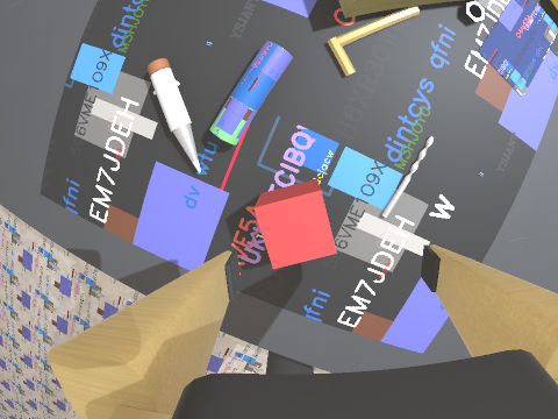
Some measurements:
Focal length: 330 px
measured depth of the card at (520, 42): 7.5 in.
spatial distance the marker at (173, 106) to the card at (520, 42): 10.7 in.
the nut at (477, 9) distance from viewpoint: 7.3 in.
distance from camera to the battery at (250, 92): 7.8 in.
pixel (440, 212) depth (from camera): 9.1 in.
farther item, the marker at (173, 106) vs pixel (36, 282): Pixel (36, 282).
